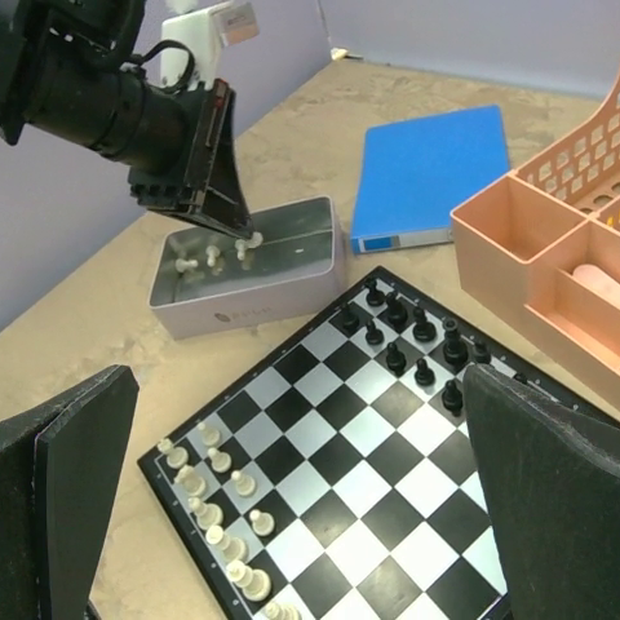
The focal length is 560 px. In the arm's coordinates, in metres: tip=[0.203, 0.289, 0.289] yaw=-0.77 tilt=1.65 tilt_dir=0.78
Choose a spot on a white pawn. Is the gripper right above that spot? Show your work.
White pawn: pixel (230, 545)
Going straight down, the gripper lands: below the image
Offset right in the image ~ -0.129 m
Offset up in the image ~ 0.059 m
Image right, in the arm's axes = (cos(yaw), sin(yaw)) = (cos(-0.77), sin(-0.77)) = (0.718, -0.696)
Image up, in the arm's axes = (-sin(yaw), cos(yaw)) = (0.696, 0.718)
Move = offset right * image right + offset up * image up = -0.129 * (0.718, -0.696) + 0.059 * (0.696, 0.718) = (-0.052, 0.132) m
New position = tip + move = (0.203, 0.289) + (-0.052, 0.132) = (0.151, 0.421) m
Length of the move = sqrt((-0.052)**2 + 0.132**2) = 0.142 m
Lined up (within 0.02 m)? 0.142 >= 0.02, so no
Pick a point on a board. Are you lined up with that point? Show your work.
Board: pixel (348, 442)
Going straight down, the gripper lands: below the image
Offset right in the image ~ -0.044 m
Offset up in the image ~ 0.133 m
Image right, in the arm's axes = (cos(yaw), sin(yaw)) = (cos(-0.77), sin(-0.77)) = (0.718, -0.696)
Image up, in the arm's axes = (-sin(yaw), cos(yaw)) = (0.696, 0.718)
Move = offset right * image right + offset up * image up = -0.044 * (0.718, -0.696) + 0.133 * (0.696, 0.718) = (0.061, 0.126) m
New position = tip + move = (0.203, 0.289) + (0.061, 0.126) = (0.264, 0.415) m
Length of the move = sqrt(0.061**2 + 0.126**2) = 0.140 m
Lined up (within 0.02 m)? 0.140 >= 0.02, so no
